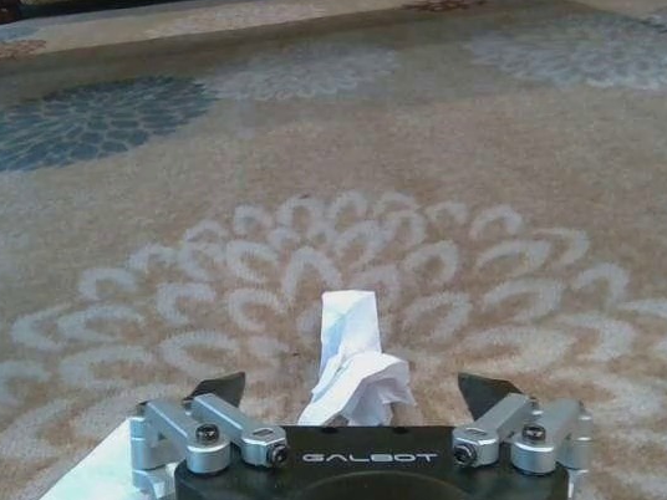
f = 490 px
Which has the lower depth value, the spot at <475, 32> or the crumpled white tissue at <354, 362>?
the crumpled white tissue at <354, 362>
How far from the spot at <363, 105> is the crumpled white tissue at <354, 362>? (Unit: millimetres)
481 mm
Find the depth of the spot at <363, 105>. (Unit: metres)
0.647 m
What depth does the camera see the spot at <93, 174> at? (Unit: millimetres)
540 mm
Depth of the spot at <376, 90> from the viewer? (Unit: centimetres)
69.1 cm
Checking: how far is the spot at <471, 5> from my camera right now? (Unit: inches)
45.1 in
